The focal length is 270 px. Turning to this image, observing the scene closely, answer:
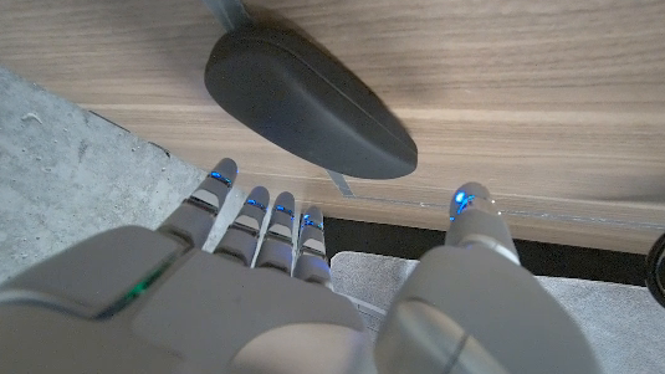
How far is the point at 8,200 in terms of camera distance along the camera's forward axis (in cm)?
21.7

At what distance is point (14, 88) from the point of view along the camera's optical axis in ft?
0.72

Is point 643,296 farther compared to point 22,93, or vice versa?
point 643,296

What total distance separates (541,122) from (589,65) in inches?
2.02

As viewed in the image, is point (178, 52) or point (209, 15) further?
point (178, 52)

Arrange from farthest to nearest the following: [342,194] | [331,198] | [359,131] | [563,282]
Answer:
[563,282], [331,198], [342,194], [359,131]

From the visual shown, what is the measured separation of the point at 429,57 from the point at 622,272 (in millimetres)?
673

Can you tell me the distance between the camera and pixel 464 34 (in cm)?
12.7

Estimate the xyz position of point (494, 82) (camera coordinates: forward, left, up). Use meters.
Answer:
(0.153, -0.086, 0.051)

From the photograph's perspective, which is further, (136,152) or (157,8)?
(136,152)

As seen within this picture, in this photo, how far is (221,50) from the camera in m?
0.13

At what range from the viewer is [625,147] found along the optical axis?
195 millimetres

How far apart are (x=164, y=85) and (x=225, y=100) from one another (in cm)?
8.2

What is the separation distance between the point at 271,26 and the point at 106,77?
15.3 centimetres

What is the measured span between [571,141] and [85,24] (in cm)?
30.9

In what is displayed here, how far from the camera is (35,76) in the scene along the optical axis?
0.711ft

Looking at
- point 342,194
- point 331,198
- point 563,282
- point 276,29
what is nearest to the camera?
point 276,29

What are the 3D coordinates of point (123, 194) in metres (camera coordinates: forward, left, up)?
(0.312, 0.242, -0.009)

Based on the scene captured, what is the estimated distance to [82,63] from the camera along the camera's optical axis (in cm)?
19.0

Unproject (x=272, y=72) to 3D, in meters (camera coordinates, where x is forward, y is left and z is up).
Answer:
(0.128, 0.027, 0.048)

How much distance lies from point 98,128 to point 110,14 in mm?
188

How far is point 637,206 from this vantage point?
0.30m

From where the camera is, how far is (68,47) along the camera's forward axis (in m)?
0.17
